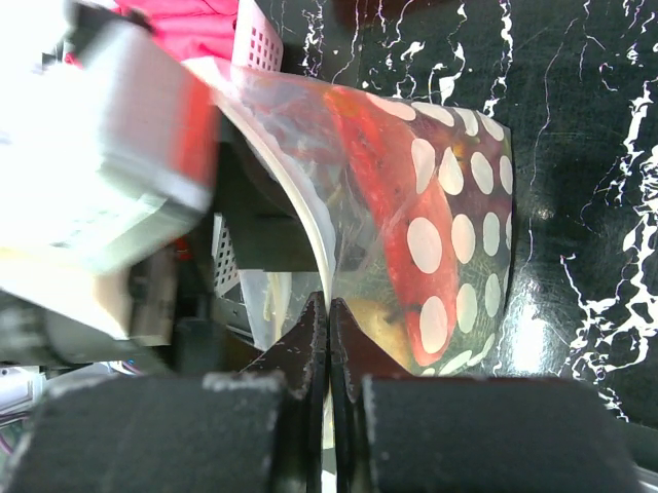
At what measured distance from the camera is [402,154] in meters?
0.207

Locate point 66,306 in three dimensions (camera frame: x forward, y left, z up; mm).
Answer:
(132, 88, -18)

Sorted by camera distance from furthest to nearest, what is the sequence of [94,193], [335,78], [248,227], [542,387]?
[335,78], [248,227], [94,193], [542,387]

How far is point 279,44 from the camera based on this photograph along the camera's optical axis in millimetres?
406

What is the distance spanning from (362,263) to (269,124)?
6.4cm

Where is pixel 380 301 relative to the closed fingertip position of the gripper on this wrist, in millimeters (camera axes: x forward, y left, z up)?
(25, -22, -2)

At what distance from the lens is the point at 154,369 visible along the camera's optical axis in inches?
6.27

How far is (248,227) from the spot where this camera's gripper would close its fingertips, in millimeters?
59

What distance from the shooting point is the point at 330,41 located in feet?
1.322

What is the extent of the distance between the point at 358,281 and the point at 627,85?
279 mm

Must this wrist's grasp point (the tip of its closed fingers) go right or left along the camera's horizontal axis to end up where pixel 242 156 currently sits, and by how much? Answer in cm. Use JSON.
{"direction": "left", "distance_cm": 3.3}

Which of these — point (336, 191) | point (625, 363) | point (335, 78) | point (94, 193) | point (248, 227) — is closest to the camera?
point (94, 193)

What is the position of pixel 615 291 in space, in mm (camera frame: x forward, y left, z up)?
(307, -217, -31)

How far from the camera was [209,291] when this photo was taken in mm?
169

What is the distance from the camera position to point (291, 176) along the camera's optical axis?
0.443 feet

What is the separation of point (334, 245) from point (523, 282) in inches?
10.08

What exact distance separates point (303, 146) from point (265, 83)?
43mm

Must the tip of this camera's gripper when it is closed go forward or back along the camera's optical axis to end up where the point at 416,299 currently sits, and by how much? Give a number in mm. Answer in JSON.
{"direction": "forward", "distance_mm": 50}

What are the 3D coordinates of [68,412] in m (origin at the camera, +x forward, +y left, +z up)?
(0.032, 0.021, -0.013)

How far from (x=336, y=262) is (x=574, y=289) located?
0.869 ft

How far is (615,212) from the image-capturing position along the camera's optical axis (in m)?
0.302

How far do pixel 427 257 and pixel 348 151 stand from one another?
0.241ft

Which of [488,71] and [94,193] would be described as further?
[488,71]

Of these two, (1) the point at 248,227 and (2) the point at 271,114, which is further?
(1) the point at 248,227

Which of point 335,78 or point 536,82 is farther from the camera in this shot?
point 335,78

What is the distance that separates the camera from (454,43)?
34.6 cm

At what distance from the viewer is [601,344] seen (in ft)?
1.032
